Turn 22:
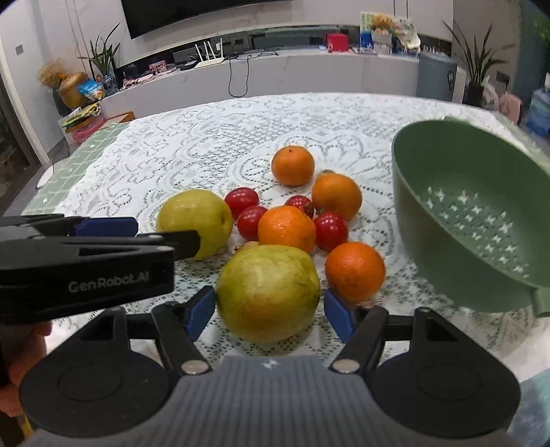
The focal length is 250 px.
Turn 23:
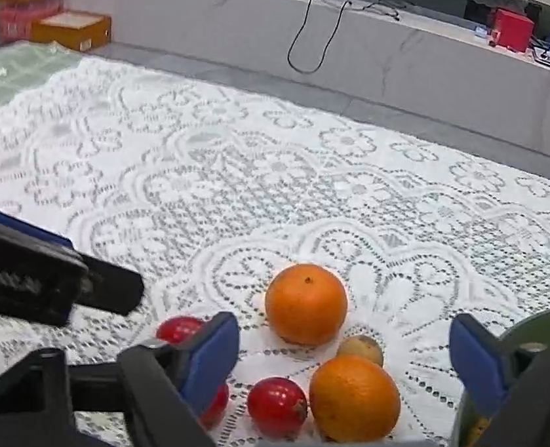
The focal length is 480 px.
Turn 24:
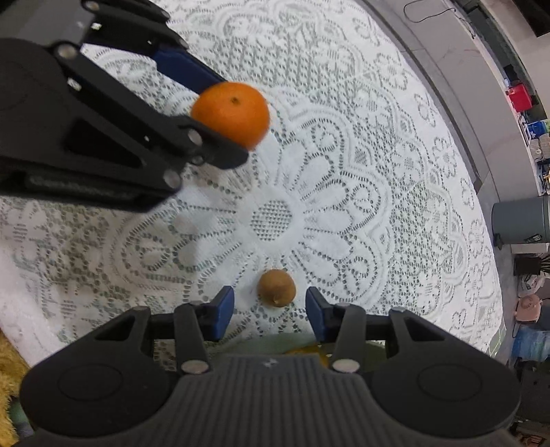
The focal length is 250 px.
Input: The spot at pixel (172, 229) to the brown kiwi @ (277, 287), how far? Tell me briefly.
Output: About 87 millimetres.
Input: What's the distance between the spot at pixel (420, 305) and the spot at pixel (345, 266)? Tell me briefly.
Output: About 123 millimetres.
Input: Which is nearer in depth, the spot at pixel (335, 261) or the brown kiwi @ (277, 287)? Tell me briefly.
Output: The closer one is the brown kiwi @ (277, 287).
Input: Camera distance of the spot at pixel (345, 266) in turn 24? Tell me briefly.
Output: Its depth is about 224 millimetres.
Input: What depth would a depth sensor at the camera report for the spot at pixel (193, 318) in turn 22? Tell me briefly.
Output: Its depth is about 97 millimetres.
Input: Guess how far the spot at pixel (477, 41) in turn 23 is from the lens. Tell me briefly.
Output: Somewhere near 1489 millimetres.
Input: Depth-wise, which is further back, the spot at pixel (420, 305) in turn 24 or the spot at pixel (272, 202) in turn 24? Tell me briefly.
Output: The spot at pixel (420, 305) in turn 24 is the more distant one.
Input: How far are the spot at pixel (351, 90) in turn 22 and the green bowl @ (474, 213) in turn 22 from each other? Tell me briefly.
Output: Best guess: 1568 millimetres.
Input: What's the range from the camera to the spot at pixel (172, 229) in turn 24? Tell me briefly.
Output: That's 180 millimetres.
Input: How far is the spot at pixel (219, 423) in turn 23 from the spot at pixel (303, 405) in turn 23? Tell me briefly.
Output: Around 46 millimetres, point to point.
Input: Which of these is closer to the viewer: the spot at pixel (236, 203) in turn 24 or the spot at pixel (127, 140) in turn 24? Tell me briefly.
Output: That would be the spot at pixel (127, 140) in turn 24.
